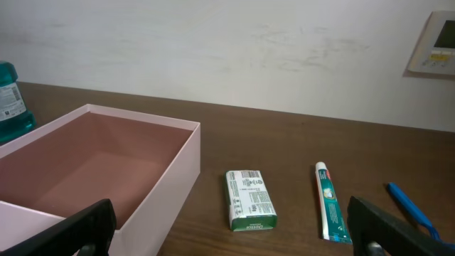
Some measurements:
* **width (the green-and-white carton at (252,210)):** 5.3 cm
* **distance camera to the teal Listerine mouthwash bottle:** 44.8 cm
